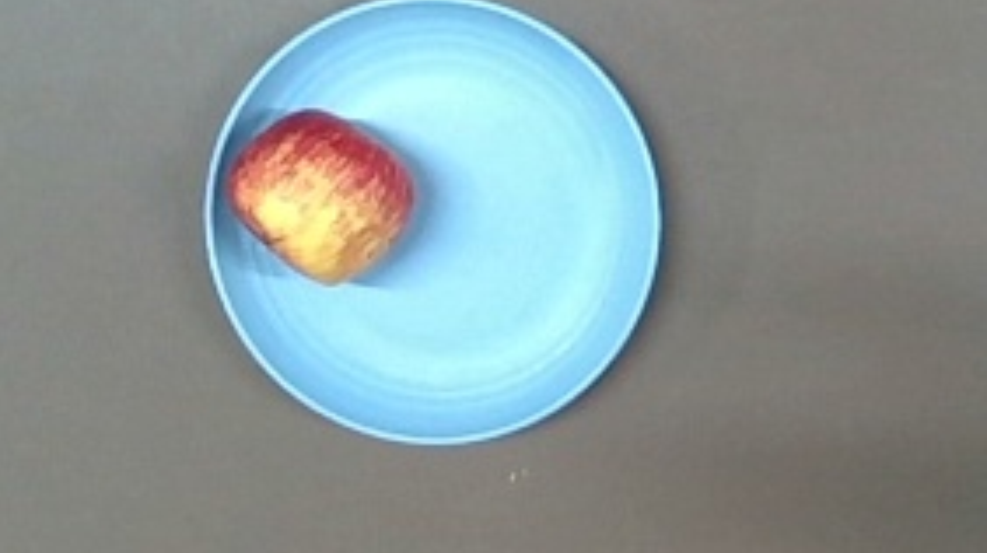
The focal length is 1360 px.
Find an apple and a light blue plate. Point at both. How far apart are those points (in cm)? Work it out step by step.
Apple: at (320, 190), depth ≈ 54.7 cm
Light blue plate: at (505, 299), depth ≈ 62.0 cm
Offset in the image plane ≈ 8.0 cm
Depth offset = 62.0 − 54.7 = 7.3 cm
Total distance = √(offset in the image plane² + depth offset²) = √(8.0² + 7.3²) = 10.8 cm
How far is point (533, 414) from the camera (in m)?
0.610
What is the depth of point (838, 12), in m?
0.617
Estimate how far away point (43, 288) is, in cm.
61.8
